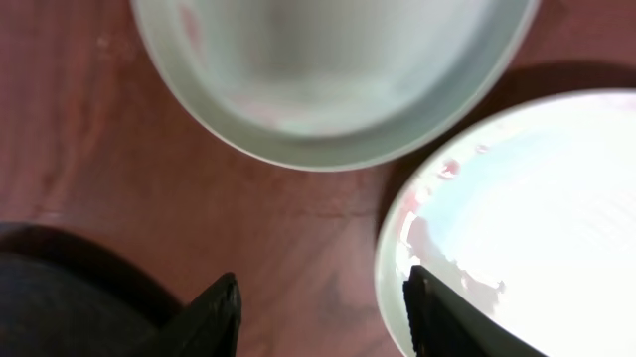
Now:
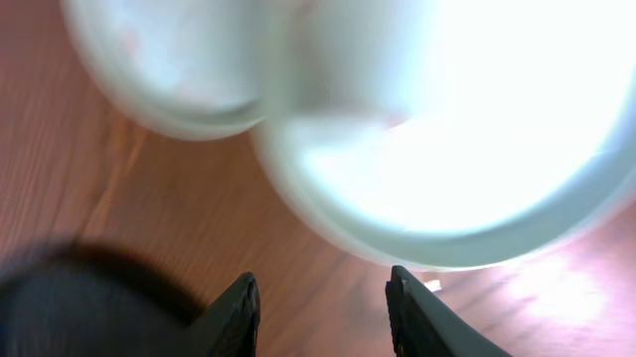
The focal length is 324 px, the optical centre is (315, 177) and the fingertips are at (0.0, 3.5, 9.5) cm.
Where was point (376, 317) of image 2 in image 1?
[350, 311]
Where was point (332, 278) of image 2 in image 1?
[306, 272]
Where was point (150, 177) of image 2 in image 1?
[110, 162]
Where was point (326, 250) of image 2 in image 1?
[299, 244]
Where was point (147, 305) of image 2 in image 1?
[109, 296]
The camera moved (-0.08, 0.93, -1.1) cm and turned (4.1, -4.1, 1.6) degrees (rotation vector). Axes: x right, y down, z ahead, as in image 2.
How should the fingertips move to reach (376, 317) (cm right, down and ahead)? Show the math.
Same point in image 1: (350, 311)
Lens distortion: small
Without the rotation = (350, 311) rotated by (-4.1, 4.1, -1.6) degrees = (380, 339)
Shift in y = 339 - 317 = 22 px
Pixels from centre = 339 - 177 = 162 px
Depth = (focal length × move down - pixels from centre × move ahead) / shift = (324 × 0.93 - 162 × (-1.1)) / 22 = (301.32 - (-178.2)) / 22 = 479.52 / 22 = 21.8 cm
Right of the camera ≈ 4.1 cm
Down from the camera ≈ 9.6 cm
Offset = (right, down, depth) - fingertips = (4.1, 9.6, 21.8) - (0.0, 3.5, 9.5) = (4.1, 6.1, 12.3) cm
Between the fingers? no
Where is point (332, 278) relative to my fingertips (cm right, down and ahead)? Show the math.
Same point in image 1: (306, 272)
Lens distortion: small
Without the rotation = (306, 272) rotated by (-4.1, 4.1, -1.6) degrees = (332, 298)
Shift in y = 298 - 278 = 20 px
Pixels from centre = 298 - 177 = 121 px
Depth = (focal length × move down - pixels from centre × move ahead) / shift = (324 × 0.93 - 121 × (-1.1)) / 20 = (301.32 - (-133.1)) / 20 = 434.42 / 20 = 21.7 cm
Right of the camera = (x - centre x) × depth / focal length = (332 - 315) × 21.7 / 324 = 1.1 cm
Down from the camera = (y - centre y) × depth / focal length = (278 - 177) × 21.7 / 324 = 6.8 cm
Offset = (right, down, depth) - fingertips = (1.1, 6.8, 21.7) - (0.0, 3.5, 9.5) = (1.1, 3.3, 12.2) cm
Between the fingers? no
